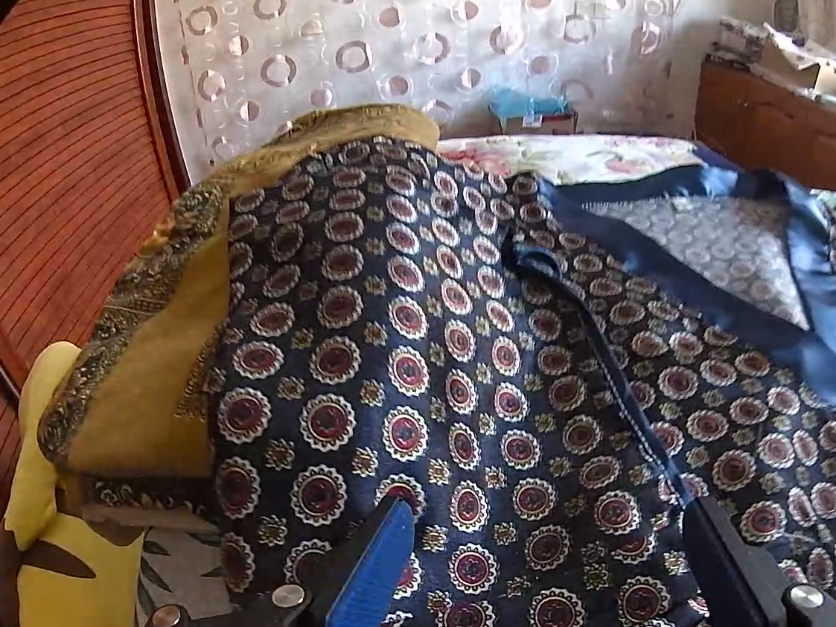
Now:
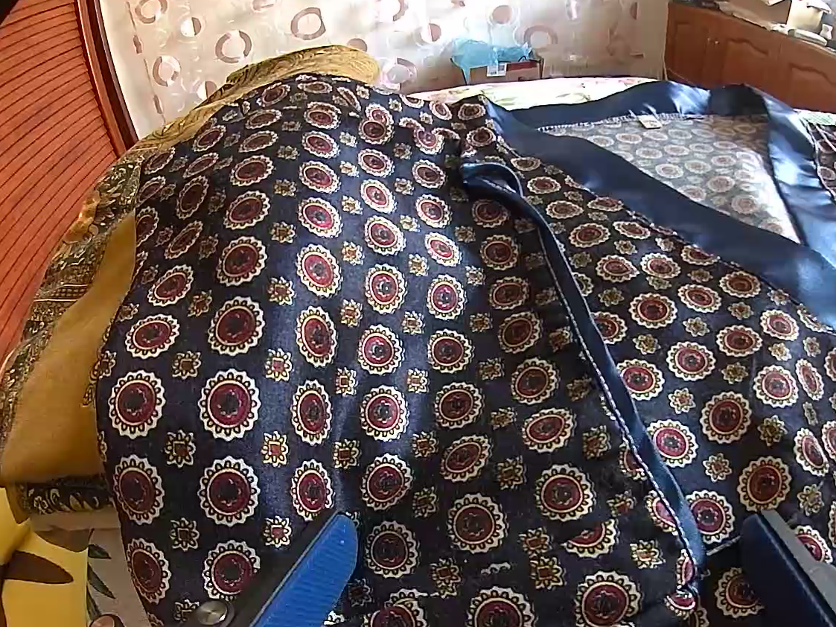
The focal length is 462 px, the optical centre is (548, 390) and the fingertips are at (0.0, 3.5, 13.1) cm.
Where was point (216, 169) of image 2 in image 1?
[309, 220]
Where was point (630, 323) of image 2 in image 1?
[658, 392]
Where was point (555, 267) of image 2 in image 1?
[595, 341]
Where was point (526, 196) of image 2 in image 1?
[570, 276]
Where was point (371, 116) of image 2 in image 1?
[439, 185]
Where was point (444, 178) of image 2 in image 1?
[498, 256]
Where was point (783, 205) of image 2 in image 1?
[796, 290]
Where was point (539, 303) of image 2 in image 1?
[583, 370]
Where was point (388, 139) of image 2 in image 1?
[455, 213]
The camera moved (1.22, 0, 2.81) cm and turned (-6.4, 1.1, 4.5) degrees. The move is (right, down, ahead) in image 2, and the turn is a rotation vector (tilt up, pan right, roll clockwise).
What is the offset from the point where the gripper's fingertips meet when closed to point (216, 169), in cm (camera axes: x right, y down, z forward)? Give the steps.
In image 1: (309, 220)
Lens distortion: too large to triangulate
Depth by eye ≈ 11.0 cm
Right of the camera ≈ -11.0 cm
Down from the camera ≈ -7.3 cm
Offset = (right, down, depth) - fingertips = (-11.0, -7.3, 11.0) - (0.0, 3.5, 13.1) = (-11.0, -10.8, -2.1) cm
Between the fingers? no
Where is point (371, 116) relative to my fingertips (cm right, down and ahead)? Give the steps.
In image 1: (439, 185)
Lens distortion: too large to triangulate
Depth by eye ≈ 15.9 cm
Right of the camera ≈ -7.5 cm
Down from the camera ≈ -11.6 cm
Offset = (right, down, depth) - fingertips = (-7.5, -11.6, 15.9) - (0.0, 3.5, 13.1) = (-7.5, -15.1, 2.8) cm
Between the fingers? no
